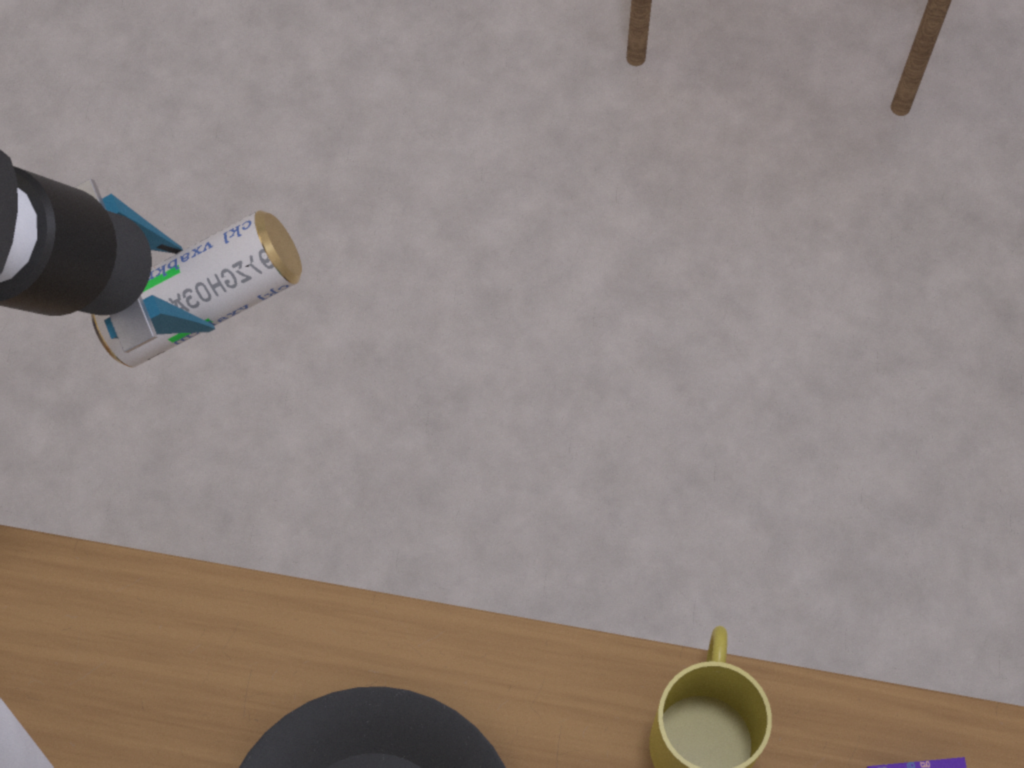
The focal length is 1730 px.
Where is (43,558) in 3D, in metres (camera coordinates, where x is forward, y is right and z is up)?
(1.350, -0.365, -0.136)

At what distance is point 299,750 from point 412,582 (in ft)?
2.979

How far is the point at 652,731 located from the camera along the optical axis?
125.8 cm

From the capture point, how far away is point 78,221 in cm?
91.9

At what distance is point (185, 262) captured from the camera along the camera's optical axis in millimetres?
1113

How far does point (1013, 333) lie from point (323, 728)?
52.91 inches

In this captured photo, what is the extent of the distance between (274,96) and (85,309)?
1522 millimetres

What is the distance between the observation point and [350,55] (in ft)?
8.161

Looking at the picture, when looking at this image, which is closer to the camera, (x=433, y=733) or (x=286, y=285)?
(x=286, y=285)

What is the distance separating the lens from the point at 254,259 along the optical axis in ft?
3.606

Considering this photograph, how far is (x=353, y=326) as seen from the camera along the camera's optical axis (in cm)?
232.3

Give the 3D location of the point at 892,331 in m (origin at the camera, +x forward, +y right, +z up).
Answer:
(2.311, 0.507, 0.070)

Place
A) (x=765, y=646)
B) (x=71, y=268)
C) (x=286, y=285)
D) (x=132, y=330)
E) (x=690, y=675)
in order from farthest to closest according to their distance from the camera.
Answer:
(x=765, y=646) → (x=690, y=675) → (x=286, y=285) → (x=132, y=330) → (x=71, y=268)

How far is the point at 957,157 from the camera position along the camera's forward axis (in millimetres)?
2412

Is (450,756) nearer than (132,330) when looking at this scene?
No

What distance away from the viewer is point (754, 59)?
2.477 meters

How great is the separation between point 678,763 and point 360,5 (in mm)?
1590

